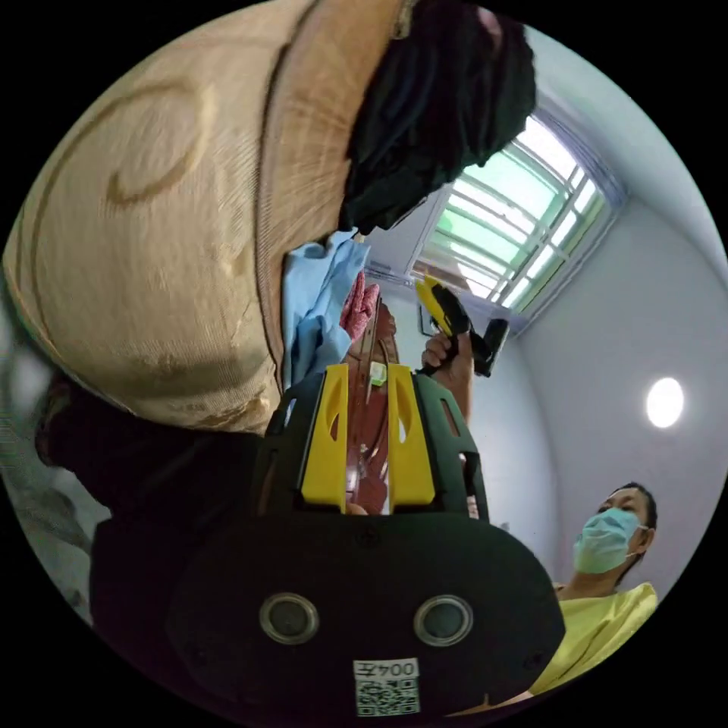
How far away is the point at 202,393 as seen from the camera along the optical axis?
0.138 metres

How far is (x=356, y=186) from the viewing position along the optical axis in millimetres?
338

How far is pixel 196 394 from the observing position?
5.20 inches
